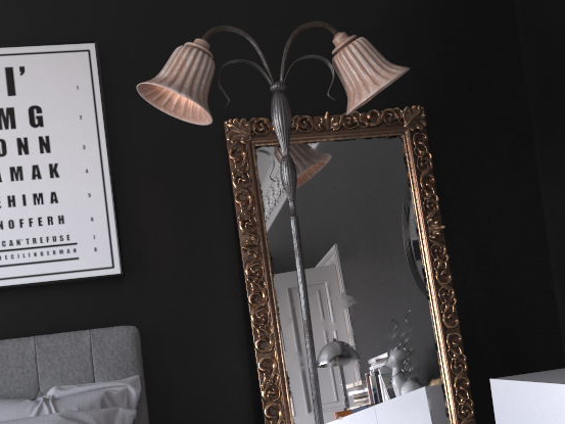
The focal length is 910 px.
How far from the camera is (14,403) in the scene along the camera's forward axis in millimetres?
3585

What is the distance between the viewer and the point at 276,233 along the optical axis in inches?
164

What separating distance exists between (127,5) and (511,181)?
6.70 feet

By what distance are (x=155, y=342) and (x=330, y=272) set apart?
861 millimetres

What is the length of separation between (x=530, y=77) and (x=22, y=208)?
2.54m

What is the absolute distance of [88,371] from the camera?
381 cm

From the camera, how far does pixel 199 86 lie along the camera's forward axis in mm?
3496

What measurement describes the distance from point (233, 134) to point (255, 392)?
119cm

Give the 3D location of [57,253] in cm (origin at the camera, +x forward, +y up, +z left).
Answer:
(397, -18, 99)

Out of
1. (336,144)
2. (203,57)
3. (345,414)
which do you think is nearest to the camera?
(203,57)

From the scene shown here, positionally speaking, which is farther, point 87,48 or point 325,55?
point 325,55

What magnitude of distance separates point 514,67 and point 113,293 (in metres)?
2.29

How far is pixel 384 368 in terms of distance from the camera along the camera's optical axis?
413cm

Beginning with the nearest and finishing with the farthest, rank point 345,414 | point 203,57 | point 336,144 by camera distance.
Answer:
1. point 203,57
2. point 345,414
3. point 336,144

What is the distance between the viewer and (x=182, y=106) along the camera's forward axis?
367 cm

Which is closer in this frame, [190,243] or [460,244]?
[190,243]

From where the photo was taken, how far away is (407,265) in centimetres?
426

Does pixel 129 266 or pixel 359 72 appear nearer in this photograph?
pixel 359 72

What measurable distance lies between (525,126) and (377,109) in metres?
0.78

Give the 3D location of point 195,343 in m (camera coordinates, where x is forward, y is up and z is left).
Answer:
(4.09, -0.60, 0.40)

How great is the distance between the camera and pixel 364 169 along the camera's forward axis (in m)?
4.33

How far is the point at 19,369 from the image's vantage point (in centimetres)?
375

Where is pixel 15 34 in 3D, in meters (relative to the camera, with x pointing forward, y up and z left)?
(4.12, 0.79, 1.20)
